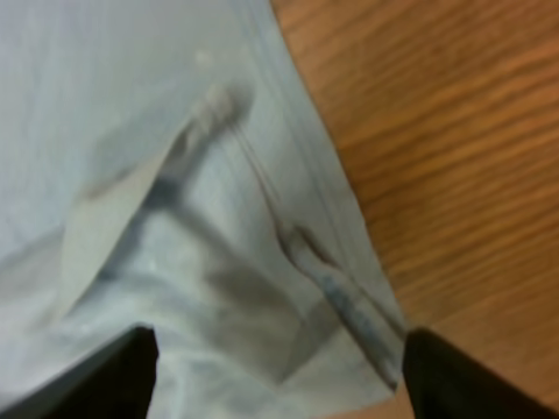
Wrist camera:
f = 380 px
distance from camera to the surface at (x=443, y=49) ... 6.4 in
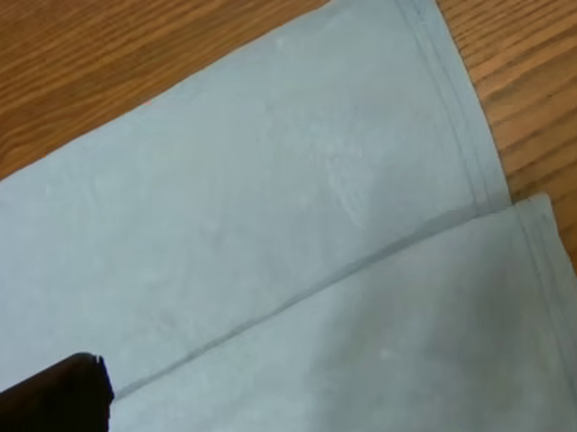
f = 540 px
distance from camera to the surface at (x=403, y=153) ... 9.2 in
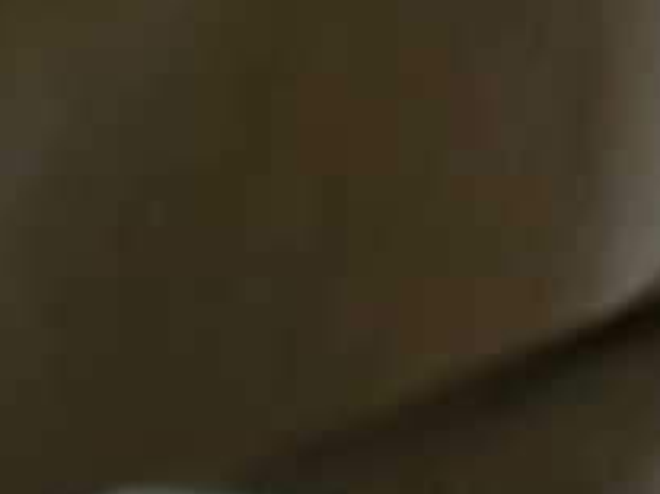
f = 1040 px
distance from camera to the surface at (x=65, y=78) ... 2.7 in
